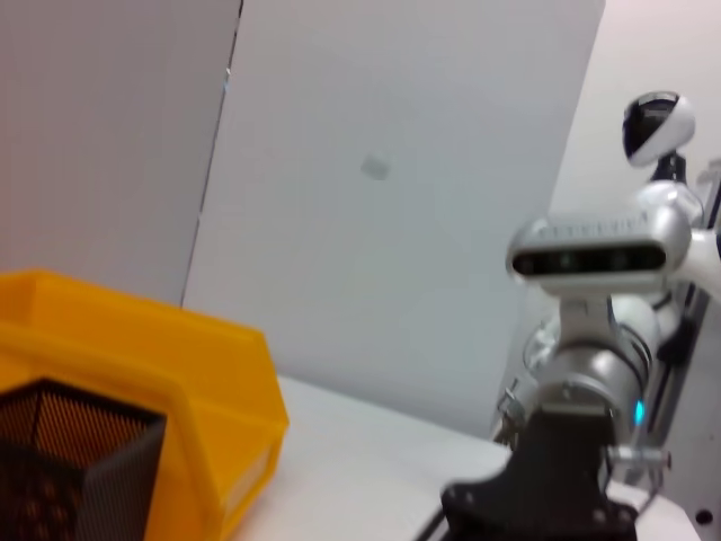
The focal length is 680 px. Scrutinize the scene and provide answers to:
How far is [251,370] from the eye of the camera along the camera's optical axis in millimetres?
494

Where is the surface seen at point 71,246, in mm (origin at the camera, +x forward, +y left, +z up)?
(612, 249, 24)

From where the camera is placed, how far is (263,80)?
0.816 metres

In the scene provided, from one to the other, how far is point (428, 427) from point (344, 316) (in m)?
0.168

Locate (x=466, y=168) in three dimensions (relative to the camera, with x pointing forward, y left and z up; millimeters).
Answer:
(787, -131, 120)

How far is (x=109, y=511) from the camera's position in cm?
30.3

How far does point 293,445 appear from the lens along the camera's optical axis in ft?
2.053

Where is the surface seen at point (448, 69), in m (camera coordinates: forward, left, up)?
(0.779, -0.109, 0.231)

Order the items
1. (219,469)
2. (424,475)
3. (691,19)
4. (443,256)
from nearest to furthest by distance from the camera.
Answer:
(219,469)
(424,475)
(443,256)
(691,19)

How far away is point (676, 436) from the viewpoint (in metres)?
1.962

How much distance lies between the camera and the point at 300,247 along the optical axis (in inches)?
32.66

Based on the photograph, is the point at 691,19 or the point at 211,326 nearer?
the point at 211,326

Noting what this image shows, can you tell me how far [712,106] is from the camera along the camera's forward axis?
2.383 meters

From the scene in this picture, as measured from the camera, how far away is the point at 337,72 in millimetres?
800

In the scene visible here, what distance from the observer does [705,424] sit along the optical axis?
6.370 feet

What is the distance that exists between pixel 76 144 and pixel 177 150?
176 millimetres

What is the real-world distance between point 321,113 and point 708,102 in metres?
2.056

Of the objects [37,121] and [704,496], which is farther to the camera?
[704,496]

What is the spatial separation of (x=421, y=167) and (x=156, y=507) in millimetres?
521

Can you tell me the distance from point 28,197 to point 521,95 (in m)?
0.516

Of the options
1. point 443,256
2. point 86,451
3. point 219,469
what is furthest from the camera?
point 443,256

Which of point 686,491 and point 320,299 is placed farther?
point 686,491

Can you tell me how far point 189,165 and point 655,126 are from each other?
156.0 centimetres
